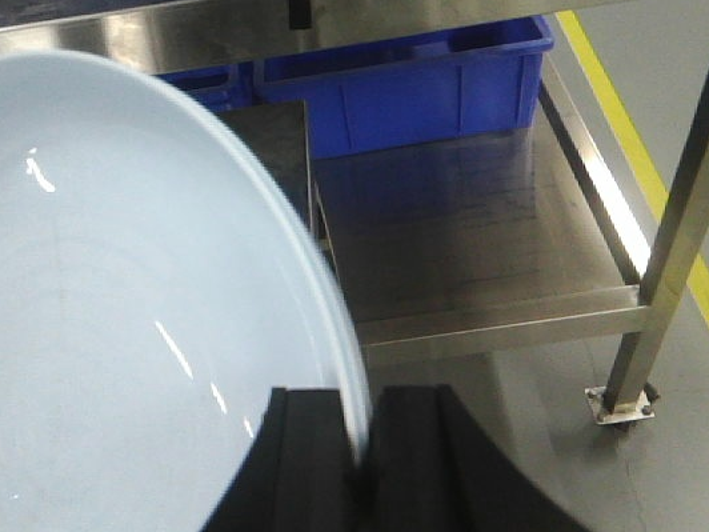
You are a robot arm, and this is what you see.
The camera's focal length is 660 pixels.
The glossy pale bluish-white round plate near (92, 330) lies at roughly 166 mm from the camera.
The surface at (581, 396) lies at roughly 1220 mm from the camera.
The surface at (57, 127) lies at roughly 160 mm from the camera.
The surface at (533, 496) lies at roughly 82 mm from the camera.
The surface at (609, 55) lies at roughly 2041 mm from the camera.
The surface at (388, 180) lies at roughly 1131 mm from the camera.
